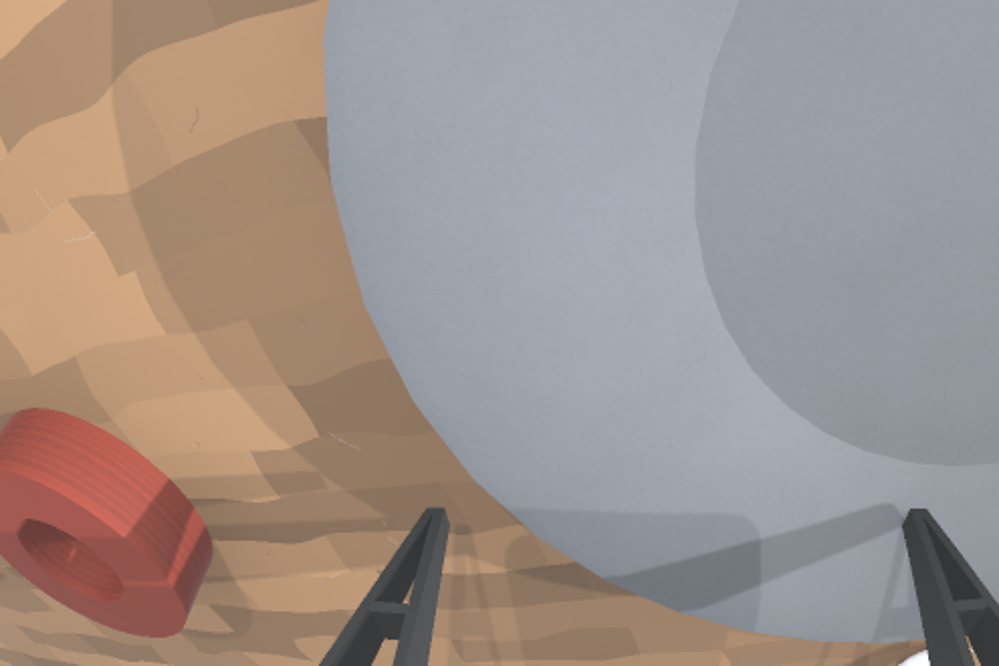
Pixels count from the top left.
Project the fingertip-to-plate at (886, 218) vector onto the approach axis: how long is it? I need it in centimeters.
About 0.7 cm
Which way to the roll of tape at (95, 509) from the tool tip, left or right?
Left
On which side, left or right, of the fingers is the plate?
Right
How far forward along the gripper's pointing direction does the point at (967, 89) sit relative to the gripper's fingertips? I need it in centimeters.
About 0.8 cm
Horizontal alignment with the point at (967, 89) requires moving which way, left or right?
Right
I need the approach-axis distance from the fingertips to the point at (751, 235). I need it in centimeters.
About 0.7 cm
